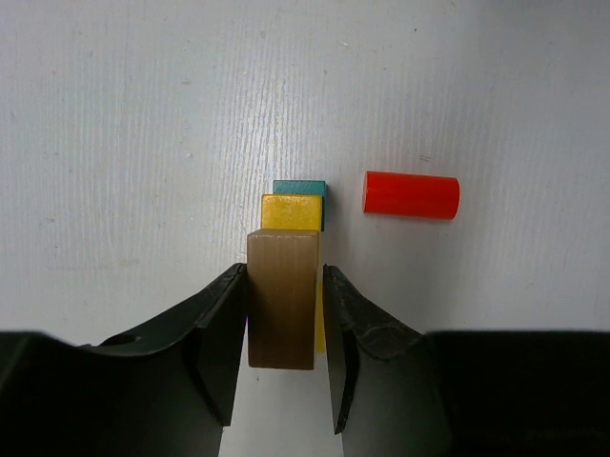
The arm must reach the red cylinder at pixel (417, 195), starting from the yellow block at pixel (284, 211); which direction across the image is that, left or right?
right

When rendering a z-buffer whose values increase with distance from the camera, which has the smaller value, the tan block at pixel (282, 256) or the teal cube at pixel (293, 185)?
the tan block

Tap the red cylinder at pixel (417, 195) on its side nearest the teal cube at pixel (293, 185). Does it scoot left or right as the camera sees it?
right

